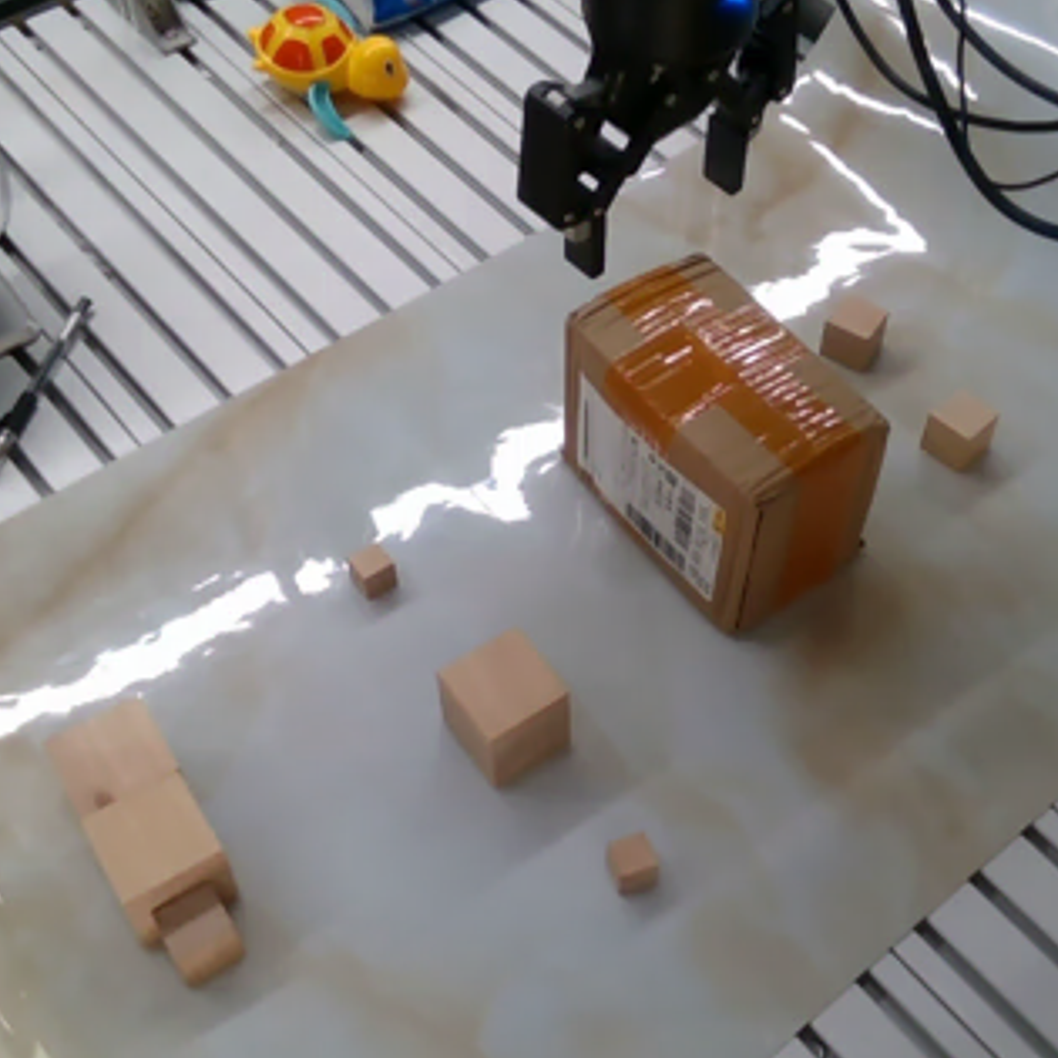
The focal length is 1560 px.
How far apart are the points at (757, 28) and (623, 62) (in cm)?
8.9
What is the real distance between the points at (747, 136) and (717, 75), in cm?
6.4
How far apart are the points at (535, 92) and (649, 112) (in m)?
0.052
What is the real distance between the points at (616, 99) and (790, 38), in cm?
10.6
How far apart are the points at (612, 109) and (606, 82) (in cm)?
1.3
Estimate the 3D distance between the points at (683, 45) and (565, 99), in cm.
5.2
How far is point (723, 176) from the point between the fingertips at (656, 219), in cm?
4.3
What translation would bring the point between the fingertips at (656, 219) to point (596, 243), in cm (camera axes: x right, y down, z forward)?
-2.8, 1.9, -4.0
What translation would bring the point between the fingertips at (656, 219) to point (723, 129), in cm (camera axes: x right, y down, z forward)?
3.2, -4.2, -0.6
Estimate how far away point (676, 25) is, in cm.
61.8
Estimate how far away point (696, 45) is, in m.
0.626
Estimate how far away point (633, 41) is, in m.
0.628
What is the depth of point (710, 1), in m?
0.612
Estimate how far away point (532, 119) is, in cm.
64.9
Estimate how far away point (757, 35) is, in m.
0.700
